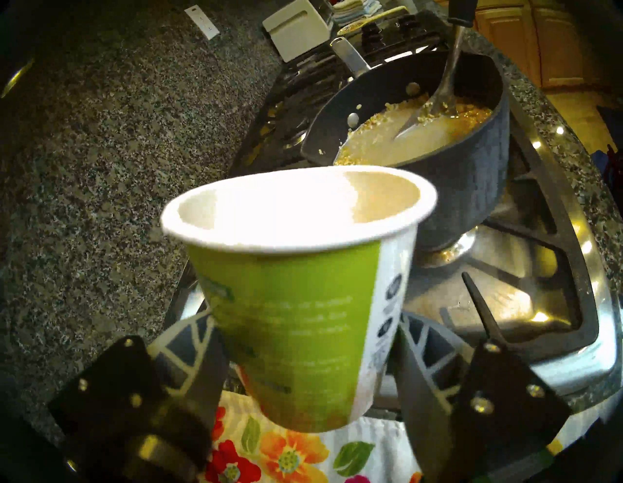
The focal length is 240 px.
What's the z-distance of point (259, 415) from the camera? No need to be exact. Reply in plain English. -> The distance between the lens and point (259, 415) is 21 cm.
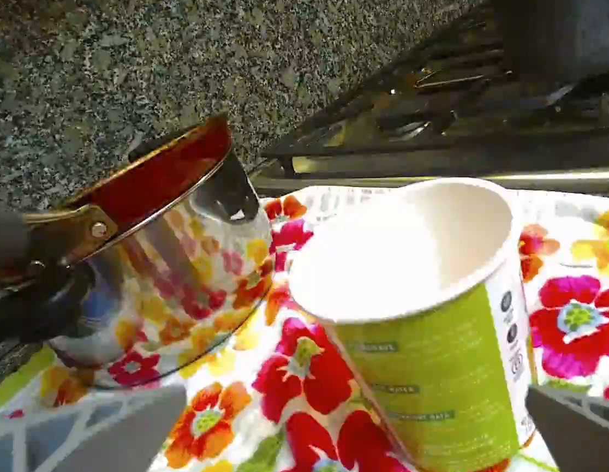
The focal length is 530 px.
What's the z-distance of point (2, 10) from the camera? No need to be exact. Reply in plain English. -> The distance between the lens and point (2, 10) is 51 cm.
